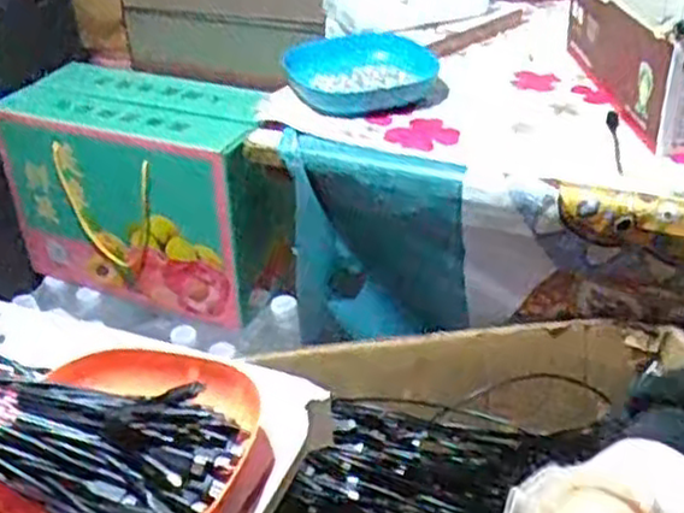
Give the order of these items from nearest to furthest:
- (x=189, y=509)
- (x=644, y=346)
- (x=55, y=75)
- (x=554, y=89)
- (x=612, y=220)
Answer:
1. (x=189, y=509)
2. (x=612, y=220)
3. (x=644, y=346)
4. (x=554, y=89)
5. (x=55, y=75)

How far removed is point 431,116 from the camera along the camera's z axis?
0.768m

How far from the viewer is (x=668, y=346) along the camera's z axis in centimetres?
73.6

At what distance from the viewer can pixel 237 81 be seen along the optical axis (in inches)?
42.49

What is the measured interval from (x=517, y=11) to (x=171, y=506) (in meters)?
0.704

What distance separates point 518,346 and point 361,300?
15.5cm

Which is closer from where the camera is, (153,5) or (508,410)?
(508,410)

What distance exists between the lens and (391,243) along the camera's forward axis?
2.543 feet

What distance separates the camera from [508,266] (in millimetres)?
749

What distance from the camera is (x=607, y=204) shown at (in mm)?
668

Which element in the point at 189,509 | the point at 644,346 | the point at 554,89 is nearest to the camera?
the point at 189,509

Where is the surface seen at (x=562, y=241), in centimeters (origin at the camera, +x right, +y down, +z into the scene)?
(17.8, -1.2, 70.6)

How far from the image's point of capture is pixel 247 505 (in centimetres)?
45.3

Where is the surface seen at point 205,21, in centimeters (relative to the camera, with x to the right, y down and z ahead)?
(-16.2, -28.0, 103.2)

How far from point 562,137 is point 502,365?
0.202 meters

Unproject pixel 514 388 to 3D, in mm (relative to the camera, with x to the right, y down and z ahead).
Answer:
(150, 115, 759)

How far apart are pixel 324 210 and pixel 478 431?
23.2cm

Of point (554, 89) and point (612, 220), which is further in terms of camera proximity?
point (554, 89)

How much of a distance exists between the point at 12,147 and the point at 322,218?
451mm

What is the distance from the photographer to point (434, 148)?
0.733 m

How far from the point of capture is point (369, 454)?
64.8 centimetres

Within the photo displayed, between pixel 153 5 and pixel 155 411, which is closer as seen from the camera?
pixel 155 411

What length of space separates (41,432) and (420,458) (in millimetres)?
318
